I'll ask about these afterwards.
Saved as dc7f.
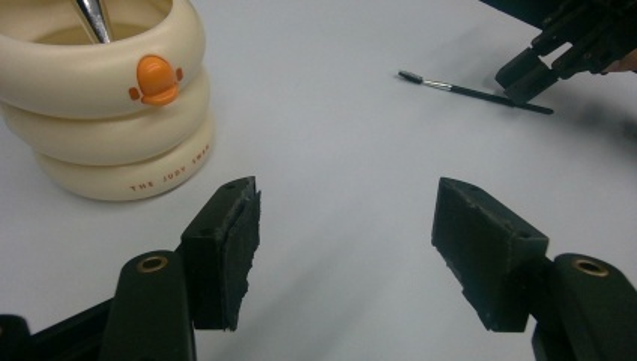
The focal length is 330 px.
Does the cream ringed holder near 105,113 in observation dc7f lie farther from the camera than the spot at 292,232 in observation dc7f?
No.
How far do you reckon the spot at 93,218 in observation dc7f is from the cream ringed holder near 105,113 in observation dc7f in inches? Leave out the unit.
3
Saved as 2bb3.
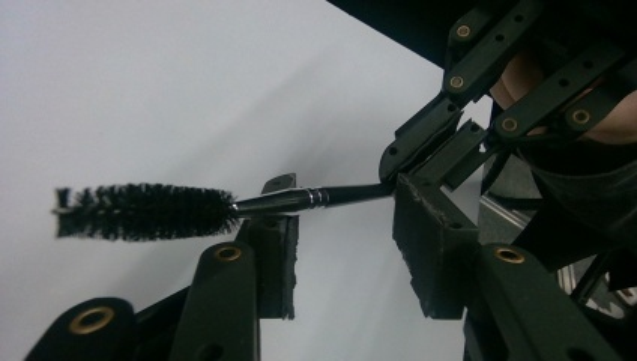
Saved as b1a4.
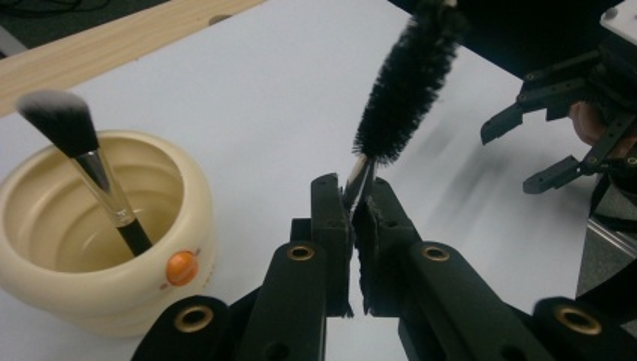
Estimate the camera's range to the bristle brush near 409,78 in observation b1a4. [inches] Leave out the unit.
3
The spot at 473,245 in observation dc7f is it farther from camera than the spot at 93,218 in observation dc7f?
No.
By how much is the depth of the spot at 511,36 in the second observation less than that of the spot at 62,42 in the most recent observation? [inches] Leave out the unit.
9
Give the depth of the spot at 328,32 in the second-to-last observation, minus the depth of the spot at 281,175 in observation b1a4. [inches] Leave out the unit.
5
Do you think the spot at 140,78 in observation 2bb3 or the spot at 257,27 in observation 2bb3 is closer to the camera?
spot at 140,78 in observation 2bb3
